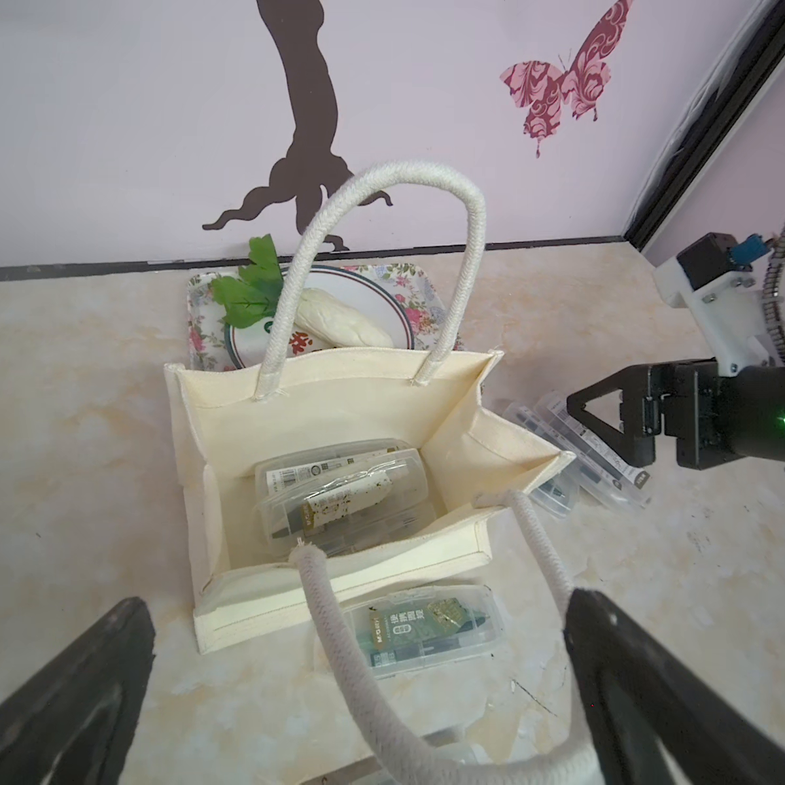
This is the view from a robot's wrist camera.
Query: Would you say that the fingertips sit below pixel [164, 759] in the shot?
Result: No
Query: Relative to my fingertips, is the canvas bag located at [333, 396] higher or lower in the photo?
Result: Higher
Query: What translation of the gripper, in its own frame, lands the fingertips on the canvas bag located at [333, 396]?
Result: Left by 15 mm / down by 69 mm / forward by 218 mm
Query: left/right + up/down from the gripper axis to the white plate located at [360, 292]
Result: Right by 7 mm / down by 62 mm
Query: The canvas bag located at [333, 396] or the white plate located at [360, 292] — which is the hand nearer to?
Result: The canvas bag
